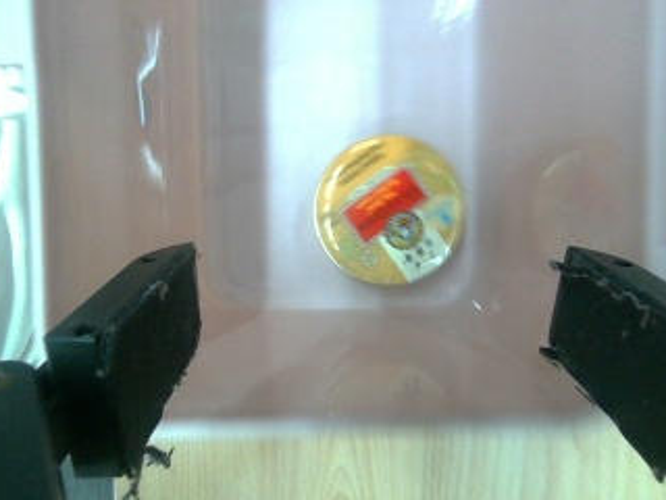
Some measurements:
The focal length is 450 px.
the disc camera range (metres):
0.224
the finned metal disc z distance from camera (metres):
Not found
